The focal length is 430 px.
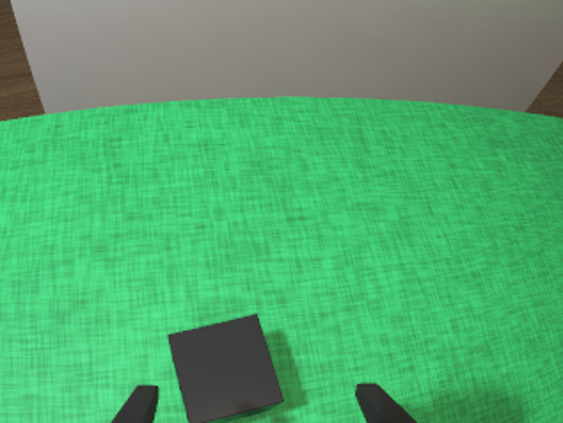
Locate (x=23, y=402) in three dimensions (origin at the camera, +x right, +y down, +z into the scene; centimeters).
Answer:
(-13.4, 9.9, 18.0)

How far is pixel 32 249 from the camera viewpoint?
0.227 m

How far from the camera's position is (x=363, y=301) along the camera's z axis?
0.826 feet

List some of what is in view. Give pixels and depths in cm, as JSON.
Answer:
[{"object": "block", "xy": [224, 372], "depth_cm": 17.4}]

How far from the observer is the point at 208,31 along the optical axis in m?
0.428

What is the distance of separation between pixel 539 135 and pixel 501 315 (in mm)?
225

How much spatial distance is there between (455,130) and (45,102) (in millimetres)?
443

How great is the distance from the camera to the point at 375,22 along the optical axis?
461 millimetres

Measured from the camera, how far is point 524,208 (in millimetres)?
326

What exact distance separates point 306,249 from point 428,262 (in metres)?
0.086

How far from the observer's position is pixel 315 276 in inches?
10.01

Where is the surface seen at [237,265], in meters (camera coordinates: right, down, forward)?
(-0.026, 0.032, 0.248)

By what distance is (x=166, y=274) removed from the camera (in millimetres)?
236

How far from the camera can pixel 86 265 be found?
22.9 cm
